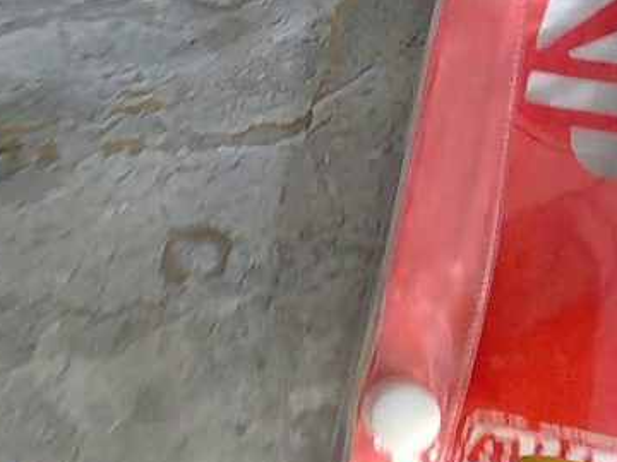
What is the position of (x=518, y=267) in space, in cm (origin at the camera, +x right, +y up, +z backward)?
(3.6, -0.6, -11.7)

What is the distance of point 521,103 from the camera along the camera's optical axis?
115mm

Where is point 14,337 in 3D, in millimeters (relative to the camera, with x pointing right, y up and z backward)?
(-58, -21, -128)

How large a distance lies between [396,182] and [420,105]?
0.057 ft

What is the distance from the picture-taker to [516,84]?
0.376 ft

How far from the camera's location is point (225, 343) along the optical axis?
128 millimetres

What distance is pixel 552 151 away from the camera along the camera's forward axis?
0.380ft

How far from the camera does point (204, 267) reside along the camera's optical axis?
12.6cm

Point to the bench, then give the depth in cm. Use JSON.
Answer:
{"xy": [43, 173], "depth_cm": 12.3}

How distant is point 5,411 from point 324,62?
0.093 meters

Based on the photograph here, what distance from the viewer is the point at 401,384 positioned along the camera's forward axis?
0.118m

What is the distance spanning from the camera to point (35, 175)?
123 millimetres

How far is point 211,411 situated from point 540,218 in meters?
0.071

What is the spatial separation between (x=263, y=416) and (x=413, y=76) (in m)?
0.070

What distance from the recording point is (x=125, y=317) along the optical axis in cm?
12.7
